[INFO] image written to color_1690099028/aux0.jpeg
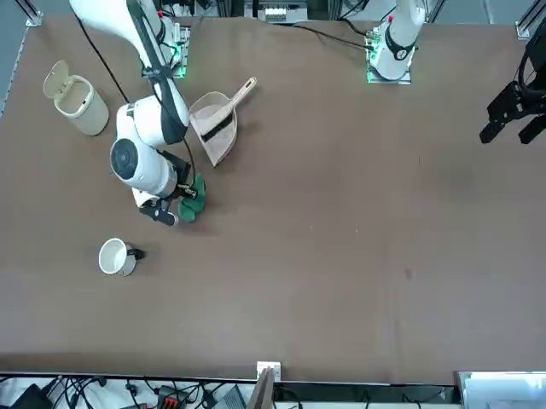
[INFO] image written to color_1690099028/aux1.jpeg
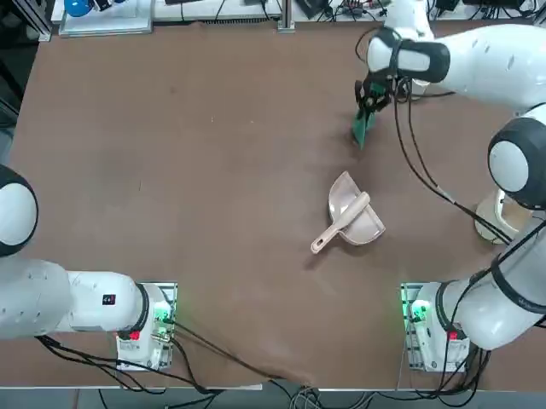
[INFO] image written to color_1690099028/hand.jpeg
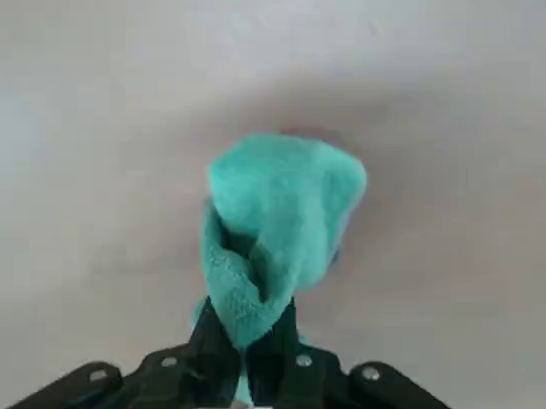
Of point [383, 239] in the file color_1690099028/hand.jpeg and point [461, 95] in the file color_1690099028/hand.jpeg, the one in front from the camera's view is point [461, 95] in the file color_1690099028/hand.jpeg.
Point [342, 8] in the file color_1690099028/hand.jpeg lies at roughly 0.219 m from the camera.
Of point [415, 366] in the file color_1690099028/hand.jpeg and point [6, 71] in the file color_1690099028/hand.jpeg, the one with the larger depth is point [415, 366] in the file color_1690099028/hand.jpeg.
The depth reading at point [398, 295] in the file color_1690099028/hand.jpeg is 0.283 m.
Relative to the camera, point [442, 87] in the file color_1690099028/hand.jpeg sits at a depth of 0.230 m.
